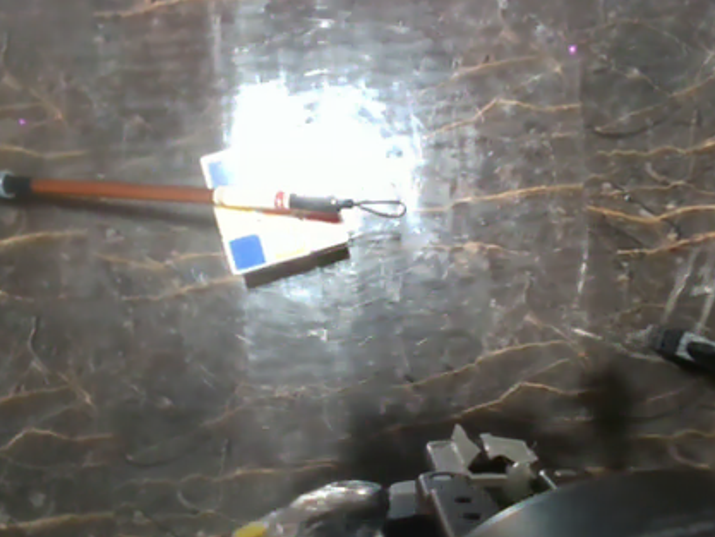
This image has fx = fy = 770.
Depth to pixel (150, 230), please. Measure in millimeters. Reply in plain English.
Roughly 402 millimeters from the viewpoint.
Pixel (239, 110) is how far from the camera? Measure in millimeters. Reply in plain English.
That's 404 millimeters.
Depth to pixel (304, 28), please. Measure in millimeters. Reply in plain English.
The camera is 405 millimeters from pixel (304, 28).
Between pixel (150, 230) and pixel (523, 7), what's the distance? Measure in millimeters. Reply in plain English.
About 225 millimeters apart.
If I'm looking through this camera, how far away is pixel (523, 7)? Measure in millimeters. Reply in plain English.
It's 407 millimeters away.
